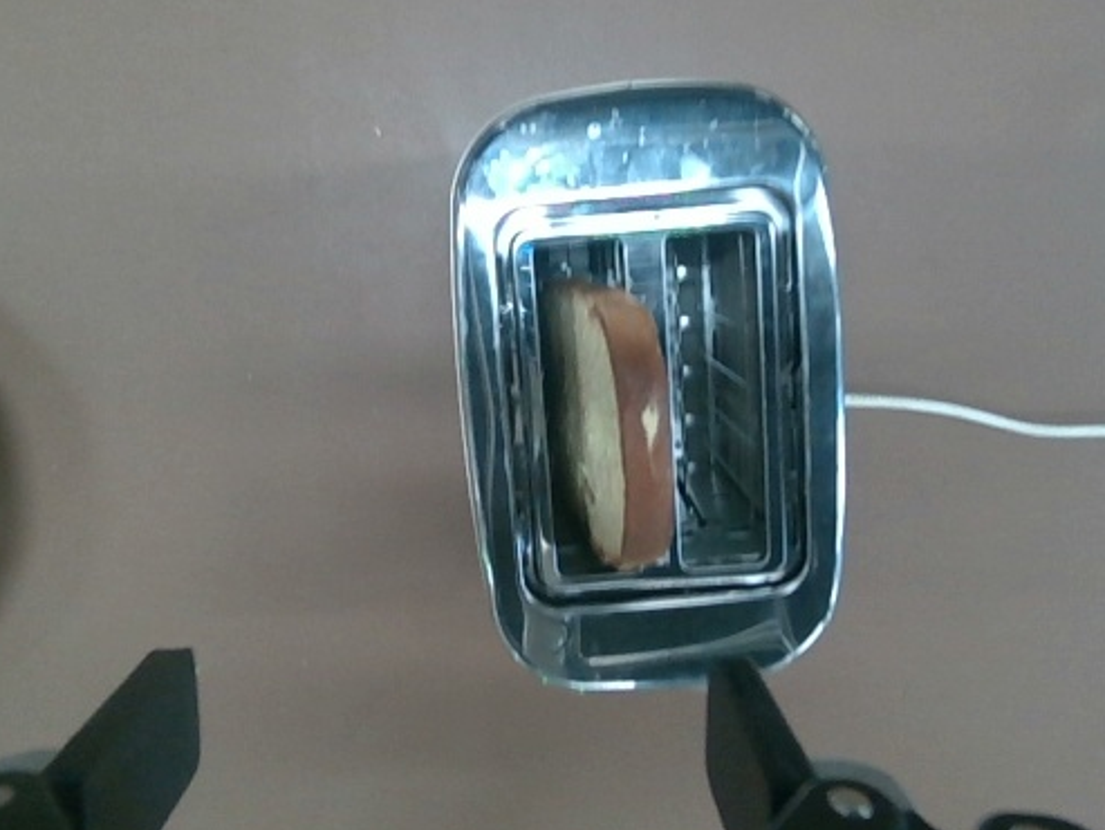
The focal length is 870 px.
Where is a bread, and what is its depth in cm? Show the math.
Position in the image: (610, 418)
Opposite edges: (601, 286), (619, 568)
Span in pixels = √((619 - 601)² + (568 - 286)²) = 283 px
Real span ≈ 10.5 cm
Distance = focal length × real span / span in pixels = 870 × 10.5 / 283 = 32.3 cm
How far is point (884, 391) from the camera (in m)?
0.53
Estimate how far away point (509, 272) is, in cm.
34.7
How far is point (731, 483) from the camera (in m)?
0.42
